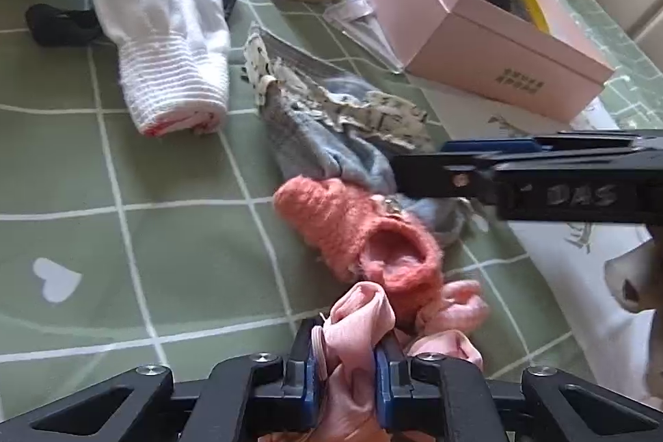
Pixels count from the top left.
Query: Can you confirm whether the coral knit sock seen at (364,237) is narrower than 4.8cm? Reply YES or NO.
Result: YES.
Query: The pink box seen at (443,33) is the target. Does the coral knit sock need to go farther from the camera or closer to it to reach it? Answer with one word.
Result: farther
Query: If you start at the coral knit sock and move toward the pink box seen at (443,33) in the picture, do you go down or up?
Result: up
